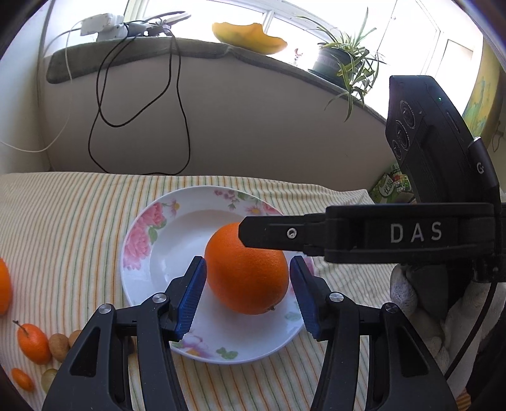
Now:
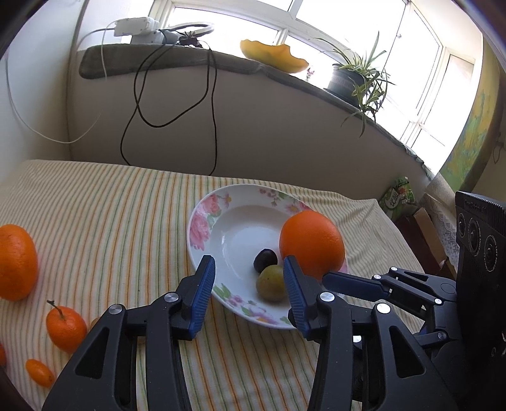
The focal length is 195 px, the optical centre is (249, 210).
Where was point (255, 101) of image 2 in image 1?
[225, 86]
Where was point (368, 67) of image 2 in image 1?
[357, 46]
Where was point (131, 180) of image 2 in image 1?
[87, 188]
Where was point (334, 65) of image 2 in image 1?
[319, 44]
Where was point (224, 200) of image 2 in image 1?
[170, 208]
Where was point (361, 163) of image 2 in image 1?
[351, 149]
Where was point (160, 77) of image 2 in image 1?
[123, 72]
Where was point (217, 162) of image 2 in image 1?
[191, 156]
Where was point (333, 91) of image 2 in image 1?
[317, 72]
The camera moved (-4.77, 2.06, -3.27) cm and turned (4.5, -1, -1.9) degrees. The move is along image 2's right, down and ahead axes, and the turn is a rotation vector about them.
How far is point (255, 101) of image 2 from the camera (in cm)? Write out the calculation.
Match in image 1: (225, 86)
Lens distortion: too large to triangulate
Depth by eye ~ 39.0 cm
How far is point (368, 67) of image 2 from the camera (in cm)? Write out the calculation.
Match in image 1: (357, 46)
Lens distortion: too large to triangulate
Depth by eye ~ 40.5 cm
